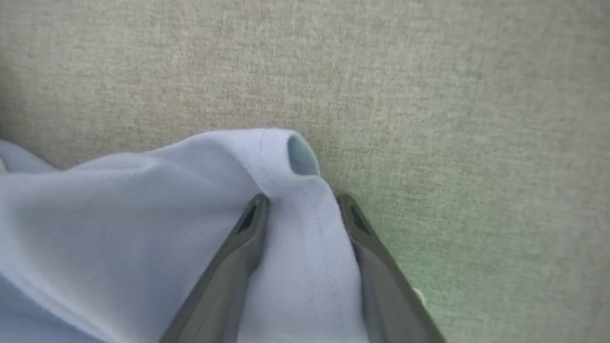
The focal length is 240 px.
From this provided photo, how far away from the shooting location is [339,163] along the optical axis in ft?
0.294

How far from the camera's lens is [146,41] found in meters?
0.089

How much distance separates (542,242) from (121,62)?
17.5 cm

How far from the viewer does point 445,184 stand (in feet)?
0.277

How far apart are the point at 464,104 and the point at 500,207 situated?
0.128ft

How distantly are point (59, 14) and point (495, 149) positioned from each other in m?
0.174

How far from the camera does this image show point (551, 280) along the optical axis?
0.085m

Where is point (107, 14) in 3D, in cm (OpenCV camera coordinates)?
(-7.6, -6.0, 8.6)

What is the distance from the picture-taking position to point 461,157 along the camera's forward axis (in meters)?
0.082

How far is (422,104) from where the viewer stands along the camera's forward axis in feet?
0.263

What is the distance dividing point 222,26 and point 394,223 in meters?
0.097

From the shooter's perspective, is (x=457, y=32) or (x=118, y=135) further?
(x=118, y=135)

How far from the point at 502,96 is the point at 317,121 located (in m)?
0.063

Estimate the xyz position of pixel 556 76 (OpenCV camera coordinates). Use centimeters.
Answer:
(8.4, -3.2, 7.4)

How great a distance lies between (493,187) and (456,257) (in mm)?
29

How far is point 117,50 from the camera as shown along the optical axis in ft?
0.295

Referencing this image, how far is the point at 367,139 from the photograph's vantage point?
8.6 cm

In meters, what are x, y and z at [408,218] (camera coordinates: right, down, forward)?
(0.039, 0.018, 0.089)

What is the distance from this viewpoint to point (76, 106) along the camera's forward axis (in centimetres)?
9.2
